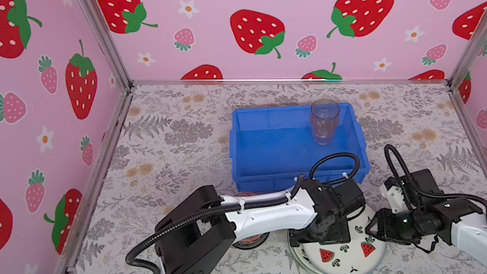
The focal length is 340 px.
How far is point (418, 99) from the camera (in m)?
1.20
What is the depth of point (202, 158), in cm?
104.3
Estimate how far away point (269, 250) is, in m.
0.87
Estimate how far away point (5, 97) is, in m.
0.72
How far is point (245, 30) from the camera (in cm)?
111.2
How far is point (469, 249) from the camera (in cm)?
57.1
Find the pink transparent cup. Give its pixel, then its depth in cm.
(325, 113), 104.8 cm
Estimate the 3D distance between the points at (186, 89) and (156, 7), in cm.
30.1
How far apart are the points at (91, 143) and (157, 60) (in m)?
0.35
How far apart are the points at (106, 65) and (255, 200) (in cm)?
88.3
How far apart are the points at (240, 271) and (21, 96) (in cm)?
63.8
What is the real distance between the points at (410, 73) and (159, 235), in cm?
109.8
